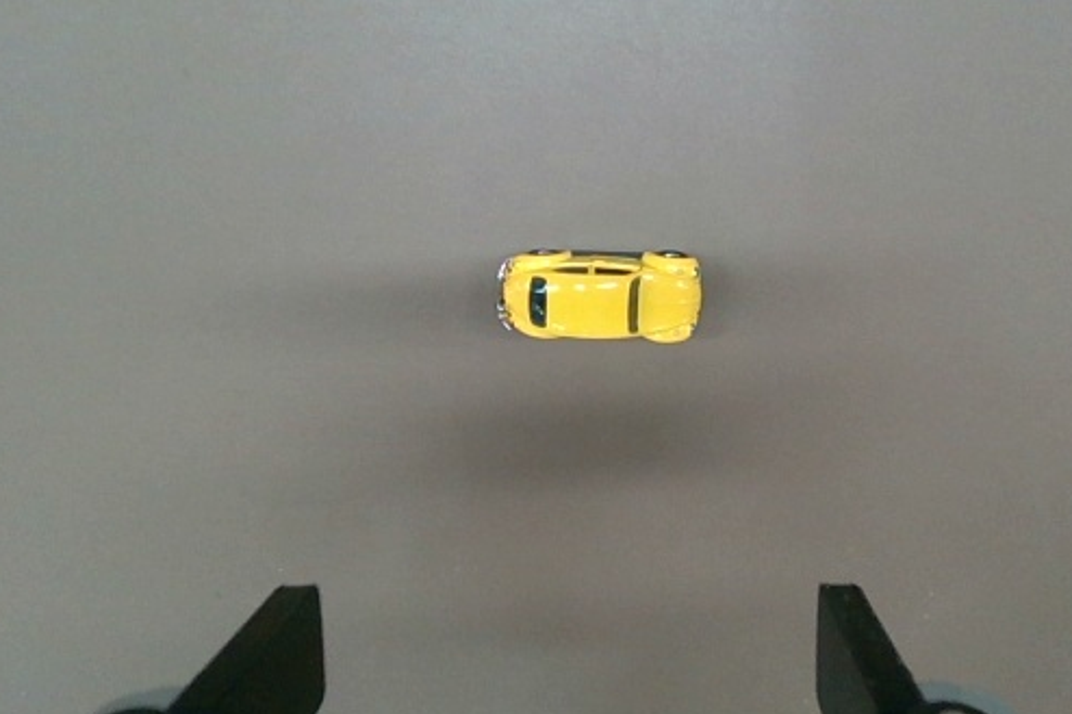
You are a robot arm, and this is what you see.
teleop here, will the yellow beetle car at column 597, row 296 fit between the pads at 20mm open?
No.
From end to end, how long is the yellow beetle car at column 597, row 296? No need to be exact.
106mm.
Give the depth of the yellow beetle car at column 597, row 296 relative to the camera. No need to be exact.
432mm.
